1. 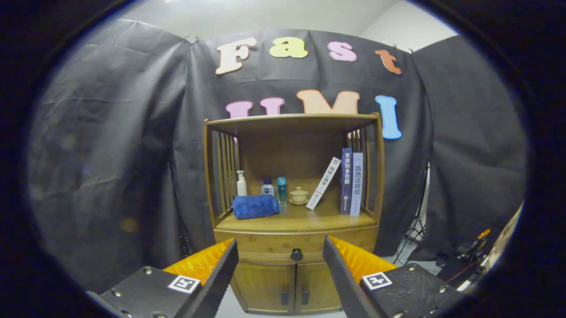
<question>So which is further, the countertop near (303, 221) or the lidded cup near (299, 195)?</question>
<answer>The lidded cup.</answer>
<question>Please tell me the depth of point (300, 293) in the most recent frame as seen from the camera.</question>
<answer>457 millimeters.</answer>
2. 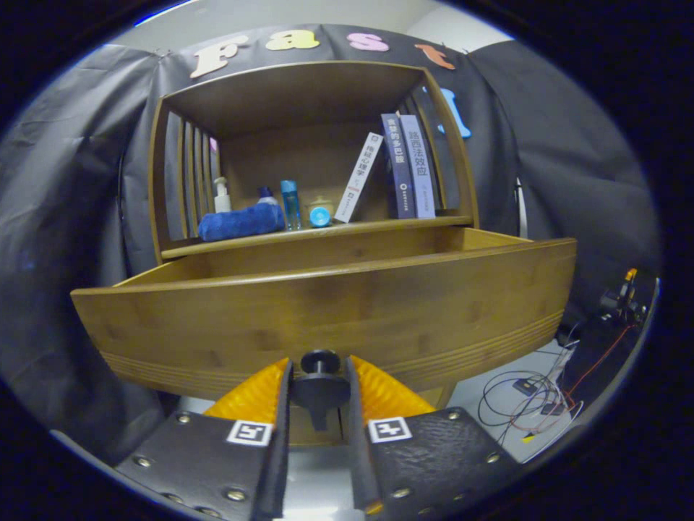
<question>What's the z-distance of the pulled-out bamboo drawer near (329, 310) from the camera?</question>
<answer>138 millimeters.</answer>
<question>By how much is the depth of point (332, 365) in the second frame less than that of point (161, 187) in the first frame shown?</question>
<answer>566 millimeters.</answer>
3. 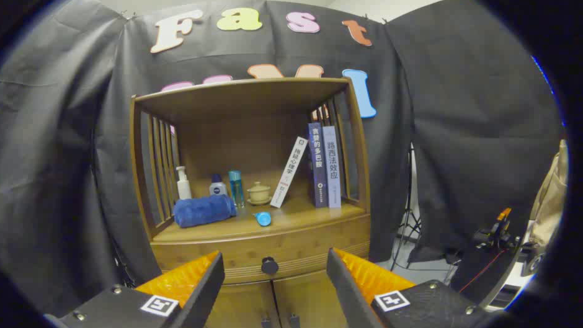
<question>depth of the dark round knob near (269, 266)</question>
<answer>382 millimeters.</answer>
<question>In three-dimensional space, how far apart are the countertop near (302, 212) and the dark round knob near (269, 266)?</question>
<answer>206 millimeters.</answer>
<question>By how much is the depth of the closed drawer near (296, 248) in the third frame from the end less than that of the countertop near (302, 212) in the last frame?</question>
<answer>89 millimeters.</answer>
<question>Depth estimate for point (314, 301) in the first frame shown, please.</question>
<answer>452 millimeters.</answer>
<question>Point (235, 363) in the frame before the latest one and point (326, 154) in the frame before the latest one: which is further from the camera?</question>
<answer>Point (326, 154) in the frame before the latest one.</answer>
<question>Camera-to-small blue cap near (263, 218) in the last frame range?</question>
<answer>448 millimeters.</answer>
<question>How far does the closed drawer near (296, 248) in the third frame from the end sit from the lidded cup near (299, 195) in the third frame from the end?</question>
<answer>304 millimeters.</answer>
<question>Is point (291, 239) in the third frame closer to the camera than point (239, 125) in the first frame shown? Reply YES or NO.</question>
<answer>YES.</answer>
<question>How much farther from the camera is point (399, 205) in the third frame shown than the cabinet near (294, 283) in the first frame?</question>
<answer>606 millimeters.</answer>
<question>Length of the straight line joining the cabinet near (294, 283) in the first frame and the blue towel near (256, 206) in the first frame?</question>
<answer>372 millimeters.</answer>
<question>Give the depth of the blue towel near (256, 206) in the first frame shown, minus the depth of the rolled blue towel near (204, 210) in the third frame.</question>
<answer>103 millimeters.</answer>
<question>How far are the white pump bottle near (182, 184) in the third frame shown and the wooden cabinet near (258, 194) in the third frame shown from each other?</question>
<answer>269 millimeters.</answer>
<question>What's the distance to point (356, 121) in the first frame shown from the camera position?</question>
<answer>551 millimeters.</answer>
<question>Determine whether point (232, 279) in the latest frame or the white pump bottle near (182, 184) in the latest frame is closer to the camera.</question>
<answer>Point (232, 279) in the latest frame.</answer>
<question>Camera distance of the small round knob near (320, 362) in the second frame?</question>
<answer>134 millimeters.</answer>
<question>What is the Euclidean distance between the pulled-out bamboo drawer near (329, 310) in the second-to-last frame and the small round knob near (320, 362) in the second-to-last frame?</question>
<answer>38 millimeters.</answer>
